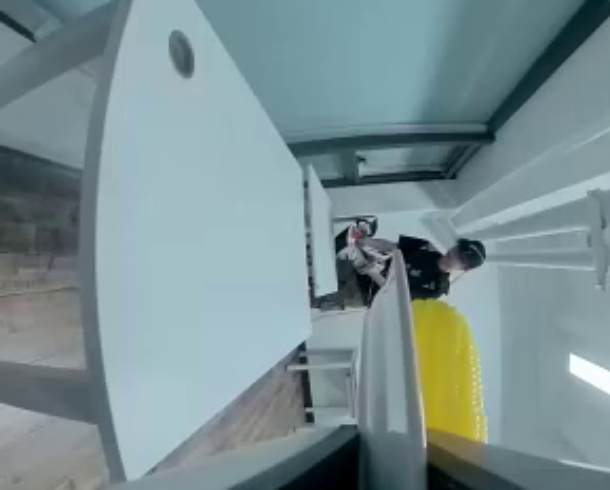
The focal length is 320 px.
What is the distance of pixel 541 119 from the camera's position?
3.152 feet

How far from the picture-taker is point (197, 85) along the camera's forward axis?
420 millimetres

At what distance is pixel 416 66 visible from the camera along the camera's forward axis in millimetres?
1011

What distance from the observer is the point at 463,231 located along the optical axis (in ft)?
9.08

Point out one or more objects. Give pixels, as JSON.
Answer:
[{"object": "plate", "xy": [389, 440]}]

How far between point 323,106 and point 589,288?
276.9 centimetres

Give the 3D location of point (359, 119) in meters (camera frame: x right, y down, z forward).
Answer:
(0.243, -0.600, 1.459)

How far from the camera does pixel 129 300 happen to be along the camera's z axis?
0.957 ft

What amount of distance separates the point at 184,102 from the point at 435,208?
7.093 ft

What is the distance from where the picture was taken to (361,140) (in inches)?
61.17

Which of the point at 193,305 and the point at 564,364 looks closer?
the point at 193,305

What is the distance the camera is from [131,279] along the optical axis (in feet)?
0.98

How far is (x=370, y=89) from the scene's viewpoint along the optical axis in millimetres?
1190

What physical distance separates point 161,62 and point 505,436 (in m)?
4.36

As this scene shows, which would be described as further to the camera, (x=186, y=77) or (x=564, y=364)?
(x=564, y=364)

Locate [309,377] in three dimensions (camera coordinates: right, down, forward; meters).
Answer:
(0.012, 1.436, 3.320)

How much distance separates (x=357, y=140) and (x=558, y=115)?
36.39 inches

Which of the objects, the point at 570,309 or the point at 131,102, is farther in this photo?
the point at 570,309
